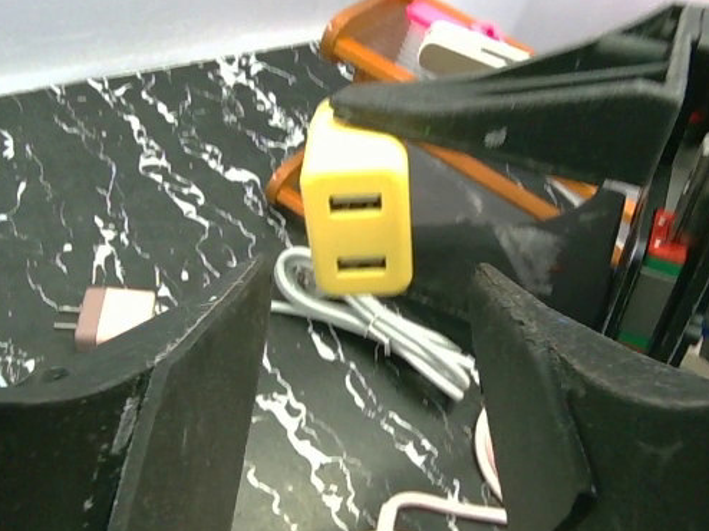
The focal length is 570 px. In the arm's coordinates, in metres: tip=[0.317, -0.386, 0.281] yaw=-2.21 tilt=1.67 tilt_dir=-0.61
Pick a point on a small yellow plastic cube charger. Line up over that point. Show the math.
Small yellow plastic cube charger: at (353, 182)
Spot straight below the gripper: (367, 279)
Offset right in the picture ≈ -0.011 m
Offset up in the picture ≈ 0.003 m
Picture right, in the arm's axes = (cos(yaw), sin(yaw)) = (cos(-2.21), sin(-2.21)) = (-0.597, -0.803)
Picture up, in the arm's axes = (-sin(yaw), cos(yaw)) = (0.803, -0.597)
Move = offset right × picture right + offset up × picture up = -0.011 × (-0.597, -0.803) + 0.003 × (0.803, -0.597) = (0.009, 0.007) m
Goal = tip + move = (0.317, -0.386) + (0.009, 0.007) = (0.326, -0.379) m
Distance to move = √(0.009² + 0.007²) = 0.011 m
Lined up before the move (within 0.02 m)? 0.011 < 0.02, so yes
